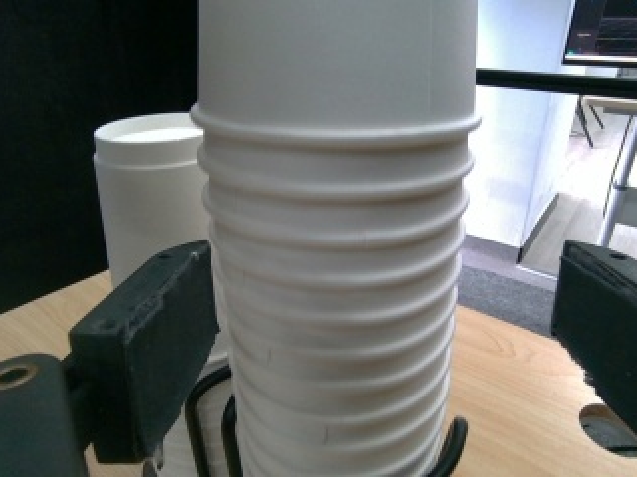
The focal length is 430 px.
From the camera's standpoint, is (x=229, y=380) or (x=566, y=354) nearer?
(x=229, y=380)

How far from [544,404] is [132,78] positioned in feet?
4.117

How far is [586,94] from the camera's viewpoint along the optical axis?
0.902 m

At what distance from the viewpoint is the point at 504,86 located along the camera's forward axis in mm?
1027

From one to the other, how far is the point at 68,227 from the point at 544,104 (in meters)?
1.579

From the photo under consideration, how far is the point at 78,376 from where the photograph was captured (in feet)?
0.216

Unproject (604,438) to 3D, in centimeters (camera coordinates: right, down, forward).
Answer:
(22.4, 15.7, 32.4)

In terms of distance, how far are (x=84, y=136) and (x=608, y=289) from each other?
4.287ft

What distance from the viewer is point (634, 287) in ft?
0.237

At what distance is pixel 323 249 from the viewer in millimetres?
110

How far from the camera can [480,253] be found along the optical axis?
1806mm

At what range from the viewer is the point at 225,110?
0.108 metres

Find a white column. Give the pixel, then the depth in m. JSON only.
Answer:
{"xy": [148, 187], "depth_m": 0.186}

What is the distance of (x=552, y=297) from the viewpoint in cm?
153.4

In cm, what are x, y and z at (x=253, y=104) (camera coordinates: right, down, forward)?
(-1.5, -3.2, 10.3)

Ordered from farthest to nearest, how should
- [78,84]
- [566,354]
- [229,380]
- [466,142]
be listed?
[78,84] → [566,354] → [229,380] → [466,142]

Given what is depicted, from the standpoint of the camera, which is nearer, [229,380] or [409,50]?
[409,50]

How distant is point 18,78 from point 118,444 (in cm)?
122.9
